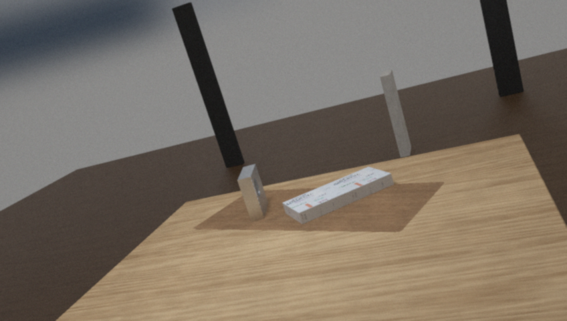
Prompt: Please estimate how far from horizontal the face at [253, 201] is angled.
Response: 90 deg

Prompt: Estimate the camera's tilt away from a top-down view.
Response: 76 deg

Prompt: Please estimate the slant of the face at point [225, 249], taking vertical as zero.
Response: 90 deg

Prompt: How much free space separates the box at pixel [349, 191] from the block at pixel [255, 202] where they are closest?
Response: 2 in

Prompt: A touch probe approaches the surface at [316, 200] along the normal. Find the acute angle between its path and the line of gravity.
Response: 1 deg

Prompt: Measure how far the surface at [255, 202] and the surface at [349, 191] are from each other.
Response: 8 in

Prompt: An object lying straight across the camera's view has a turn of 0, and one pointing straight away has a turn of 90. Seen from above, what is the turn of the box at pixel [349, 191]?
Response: 21 deg

